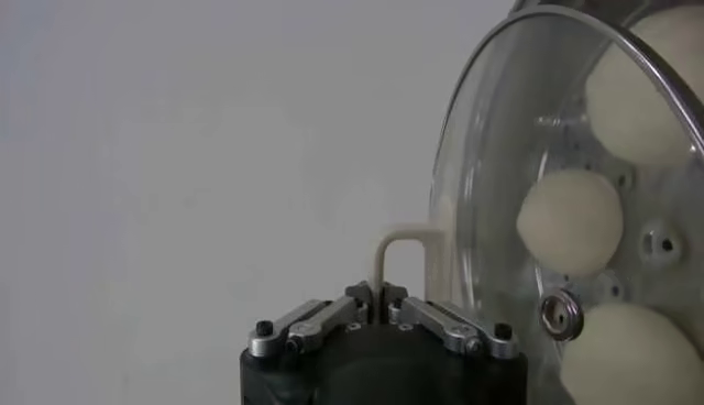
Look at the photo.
Point (634, 282) is at a depth of 0.21 metres.
Point (155, 129) appears at a camera distance of 0.47 metres.
The distance from point (634, 282) to point (201, 197) is 0.45 metres.
